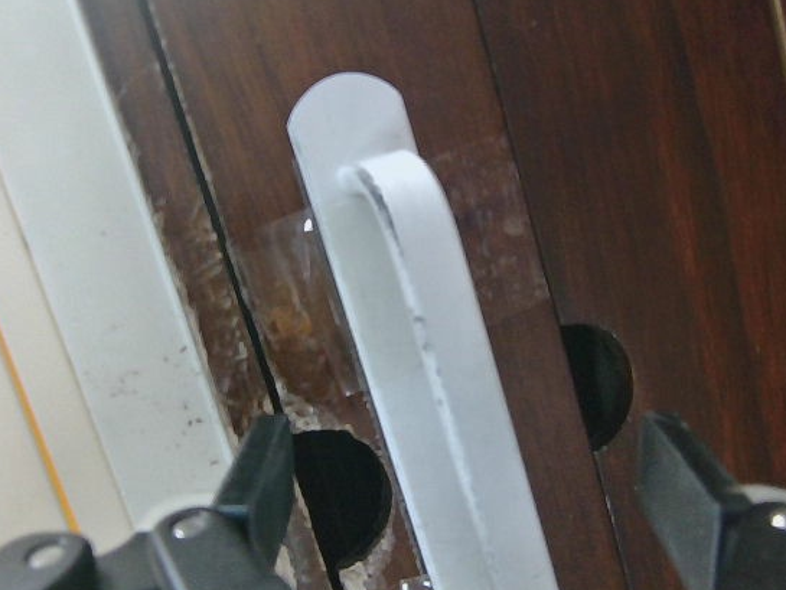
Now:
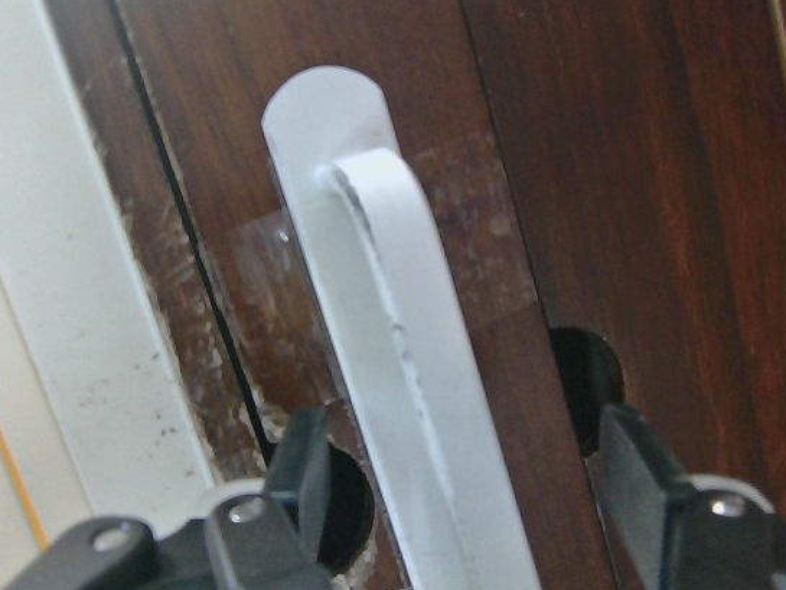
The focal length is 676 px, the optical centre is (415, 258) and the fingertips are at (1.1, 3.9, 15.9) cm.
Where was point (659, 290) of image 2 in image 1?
[666, 289]
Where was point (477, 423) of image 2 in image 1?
[494, 413]
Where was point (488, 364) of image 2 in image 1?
[502, 359]
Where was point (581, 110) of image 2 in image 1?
[591, 115]
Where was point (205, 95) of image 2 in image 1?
[233, 100]
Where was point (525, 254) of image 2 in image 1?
[538, 253]
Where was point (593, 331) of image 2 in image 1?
[603, 327]
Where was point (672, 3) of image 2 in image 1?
[679, 14]
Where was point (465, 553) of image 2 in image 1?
[480, 539]
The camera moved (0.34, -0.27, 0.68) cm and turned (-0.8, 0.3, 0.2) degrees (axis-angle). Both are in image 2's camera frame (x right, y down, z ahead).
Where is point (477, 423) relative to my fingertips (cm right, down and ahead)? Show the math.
Same point in image 1: (494, 413)
Lens distortion: small
Corrected for the turn = (494, 413) rotated by (0.8, -0.3, -0.2) degrees = (491, 403)
Disparity in y = 403 - 423 = -20 px
Pixels from centre = 403 - 258 = 145 px
Depth = (focal length * move down - pixels from centre * move ahead) / disparity = (676 * (-0.27) - 145 * 0.68) / (-20) = (-182.52 - 98.6) / (-20) = -281.12 / (-20) = 14.1 cm
Right of the camera = (x - centre x) * depth / focal length = (477 - 415) * 14.1 / 676 = 1.3 cm
Down from the camera = (y - centre y) * depth / focal length = (423 - 258) * 14.1 / 676 = 3.4 cm
From the fingertips = (right, down, depth) - fingertips = (1.3, 3.4, 14.1) - (1.1, 3.9, 15.9) = (0.2, -0.5, -1.8) cm
Would the fingertips close on that exact spot? yes
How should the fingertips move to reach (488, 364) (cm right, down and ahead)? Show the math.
Same point in image 1: (502, 359)
Lens distortion: small, but the shift is too small to rely on once the turn is undone
Estimated depth ≈ 17.8 cm
Right of the camera = (x - centre x) * depth / focal length = (488 - 415) * 17.8 / 676 = 1.9 cm
Down from the camera = (y - centre y) * depth / focal length = (364 - 258) * 17.8 / 676 = 2.8 cm
From the fingertips = (right, down, depth) - fingertips = (1.9, 2.8, 17.8) - (1.1, 3.9, 15.9) = (0.8, -1.1, 1.9) cm
Would the fingertips close on that exact spot? no
